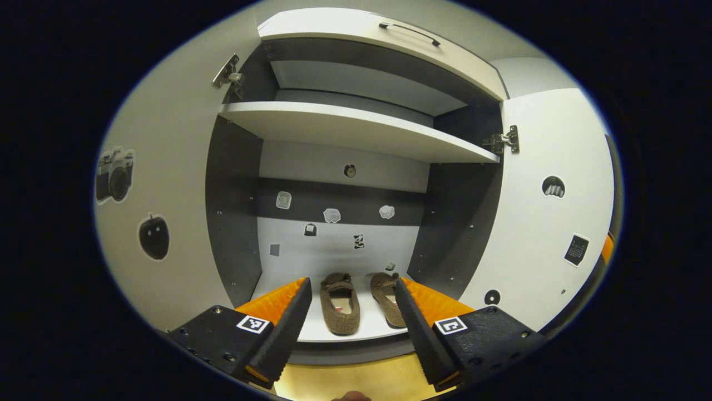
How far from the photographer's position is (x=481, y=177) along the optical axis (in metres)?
0.32

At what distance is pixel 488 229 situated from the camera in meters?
0.29

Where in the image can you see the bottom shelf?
(312, 326)

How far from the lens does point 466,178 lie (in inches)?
14.42

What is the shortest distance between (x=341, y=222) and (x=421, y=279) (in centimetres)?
33.2

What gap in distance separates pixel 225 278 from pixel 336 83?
1.743 feet

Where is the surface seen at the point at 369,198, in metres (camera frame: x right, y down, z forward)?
(0.037, -0.013, 0.504)

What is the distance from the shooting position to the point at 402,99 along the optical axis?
407 millimetres

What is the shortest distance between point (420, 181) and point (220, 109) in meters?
0.54

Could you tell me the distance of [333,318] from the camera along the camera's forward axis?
27.8 cm

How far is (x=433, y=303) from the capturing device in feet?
0.32

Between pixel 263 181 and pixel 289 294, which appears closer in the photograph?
pixel 289 294

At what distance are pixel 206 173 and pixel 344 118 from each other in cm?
20.3

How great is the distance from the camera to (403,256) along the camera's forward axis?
0.57 meters

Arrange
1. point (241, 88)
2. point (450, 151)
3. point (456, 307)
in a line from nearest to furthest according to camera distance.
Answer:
point (456, 307)
point (241, 88)
point (450, 151)

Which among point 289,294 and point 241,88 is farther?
point 241,88

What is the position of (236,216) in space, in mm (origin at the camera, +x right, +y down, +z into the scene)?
(-233, 31, 291)

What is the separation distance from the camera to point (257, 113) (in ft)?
0.61

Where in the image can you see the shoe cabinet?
(356, 145)
